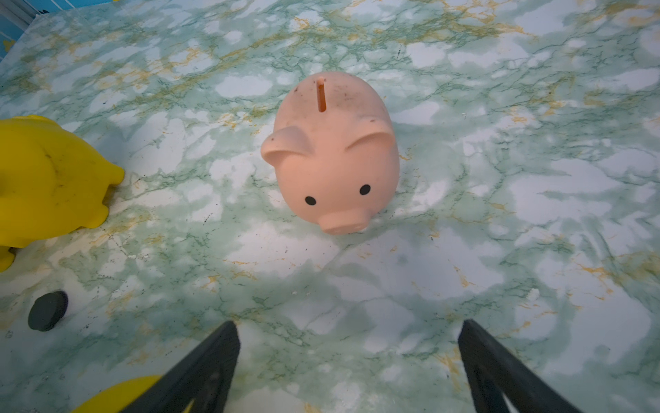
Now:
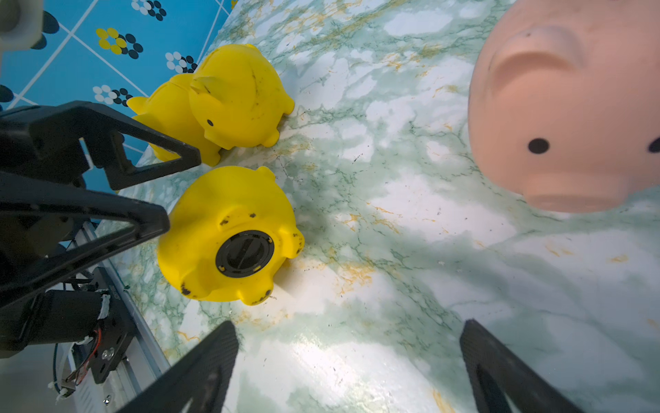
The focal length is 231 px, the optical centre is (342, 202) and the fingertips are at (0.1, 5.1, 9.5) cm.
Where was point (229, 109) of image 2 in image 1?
[14, 202]
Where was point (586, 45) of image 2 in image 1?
[312, 140]
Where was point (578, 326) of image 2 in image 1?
[381, 302]
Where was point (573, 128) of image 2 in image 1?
[322, 188]
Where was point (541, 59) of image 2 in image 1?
[287, 152]
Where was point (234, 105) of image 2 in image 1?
[21, 195]
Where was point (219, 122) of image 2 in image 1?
[3, 220]
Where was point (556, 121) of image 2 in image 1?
[312, 185]
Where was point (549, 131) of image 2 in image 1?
[311, 191]
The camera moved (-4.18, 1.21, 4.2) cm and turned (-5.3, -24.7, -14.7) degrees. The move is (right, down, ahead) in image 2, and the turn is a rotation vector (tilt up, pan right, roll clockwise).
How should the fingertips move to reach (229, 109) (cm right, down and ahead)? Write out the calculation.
In image 1: (14, 202)
Lens distortion: small, but non-square pixels can throw off triangulation
Depth by eye ≈ 25.6 cm
Right of the camera ≈ -12.6 cm
Down from the camera ≈ -9.6 cm
From the fingertips = (right, down, depth) − fingertips = (-12.6, -9.6, 25.6) − (0.1, 5.1, 9.5) = (-12.7, -14.7, 16.1) cm
Is that point where the fingertips would close? no
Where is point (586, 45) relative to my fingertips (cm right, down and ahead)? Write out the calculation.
In image 1: (312, 140)
Lens distortion: small
Without the rotation = (312, 140) rotated by (5.3, 24.7, 14.7) degrees = (435, 120)
Disparity in x = 435 − 586 = -151 px
Pixels from centre = 435 − 342 = 93 px
Depth = (focal length × move right − pixels from centre × move ahead) / disparity = (231 × (-4.18) − 93 × 4.2) / (-151) = (-965.58 − 390.6) / (-151) = -1356.18 / (-151) = 9.0 cm
Right of the camera ≈ 9.6 cm
Down from the camera ≈ -5.7 cm
From the fingertips = (right, down, depth) − fingertips = (9.6, -5.7, 9.0) − (0.1, 5.1, 9.5) = (9.5, -10.8, -0.5) cm
Is that point where the fingertips would close? no
